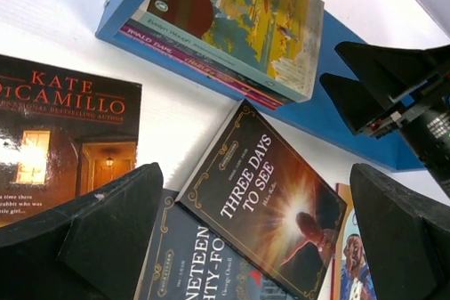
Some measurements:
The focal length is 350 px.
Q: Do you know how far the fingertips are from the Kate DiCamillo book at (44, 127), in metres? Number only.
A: 0.204
